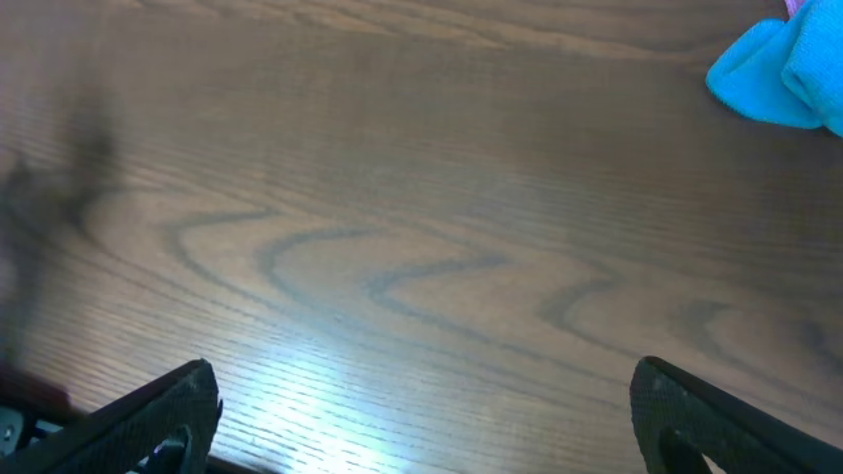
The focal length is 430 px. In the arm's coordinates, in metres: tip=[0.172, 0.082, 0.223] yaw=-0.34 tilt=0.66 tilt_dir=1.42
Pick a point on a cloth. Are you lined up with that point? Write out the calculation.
Cloth: pixel (773, 78)
Where the gripper would land if it went straight down: (463, 350)
Error right in the image ≈ 0.223 m
Error up in the image ≈ 0.189 m
Image right, in the arm's axes = (cos(yaw), sin(yaw)) = (cos(-0.34), sin(-0.34)) = (0.943, -0.333)
Image up, in the arm's axes = (-sin(yaw), cos(yaw)) = (0.333, 0.943)
Move = error right × image right + error up × image up = 0.223 × (0.943, -0.333) + 0.189 × (0.333, 0.943) = (0.273, 0.104) m
New position = tip + move = (0.172, 0.082) + (0.273, 0.104) = (0.445, 0.186) m
Distance to move = √(0.273² + 0.104²) = 0.292 m
Lined up (within 0.02 m)? 0.292 ≥ 0.02, so no
